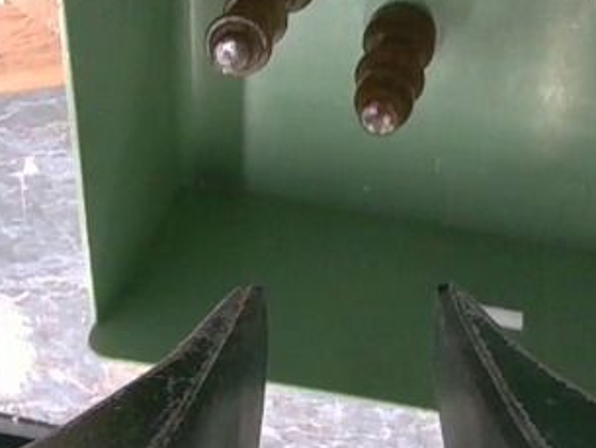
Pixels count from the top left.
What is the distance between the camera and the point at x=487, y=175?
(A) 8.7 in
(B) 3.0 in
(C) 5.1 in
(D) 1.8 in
A
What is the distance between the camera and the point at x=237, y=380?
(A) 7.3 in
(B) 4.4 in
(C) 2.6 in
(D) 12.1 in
B
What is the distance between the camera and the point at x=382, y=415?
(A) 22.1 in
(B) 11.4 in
B
